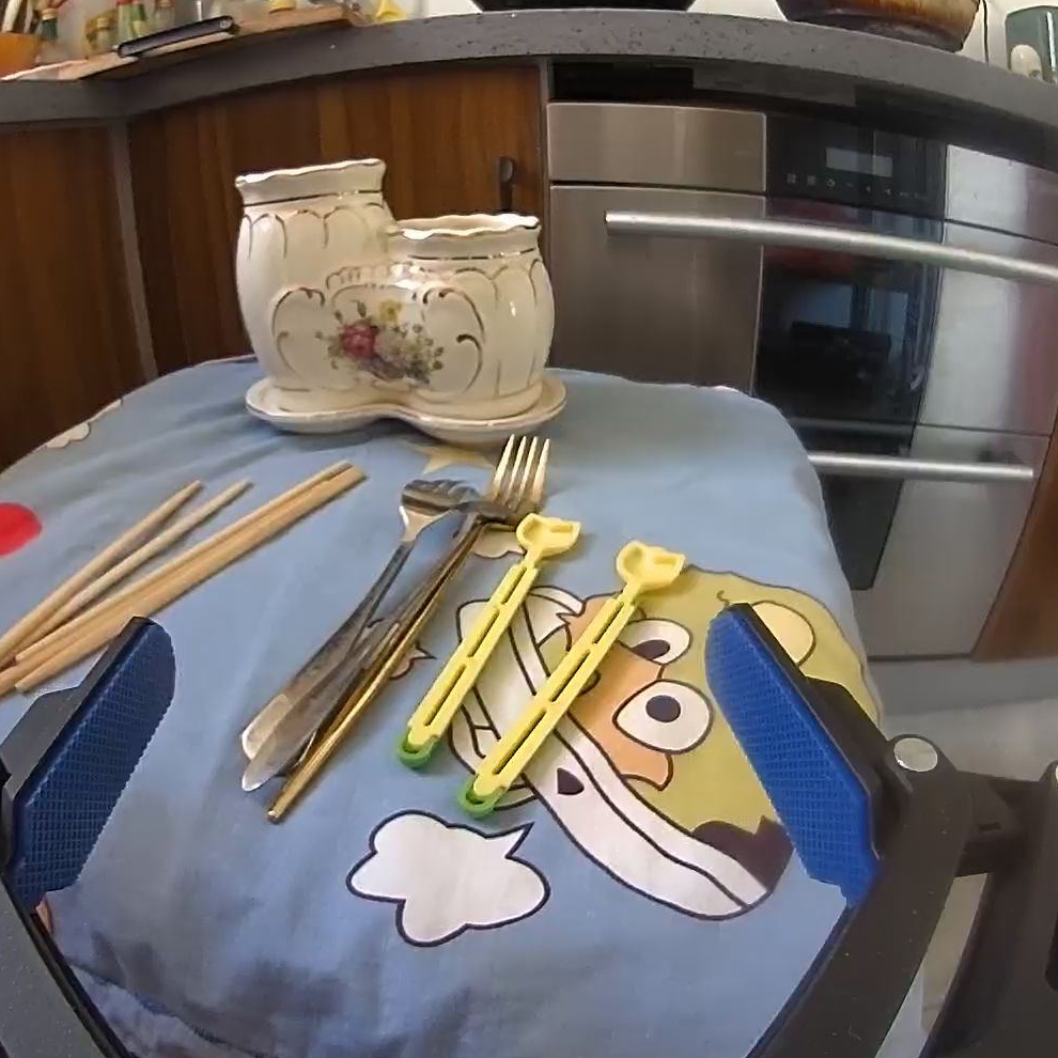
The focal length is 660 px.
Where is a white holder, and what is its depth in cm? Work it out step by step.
Location: (393, 302)
Opposite edges: (238, 300), (553, 300)
Size in the image = 553 − 238 = 315 px
Actual size ≈ 16.6 cm
Depth = focal length × actual size / size in the image = 660 × 16.6 / 315 = 34.8 cm
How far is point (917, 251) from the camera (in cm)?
44.9
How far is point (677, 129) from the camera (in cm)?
51.0
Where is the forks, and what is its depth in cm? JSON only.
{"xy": [399, 607], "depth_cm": 22.5}
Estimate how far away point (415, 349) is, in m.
0.324
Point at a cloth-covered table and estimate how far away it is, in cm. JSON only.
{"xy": [655, 906], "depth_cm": 11.4}
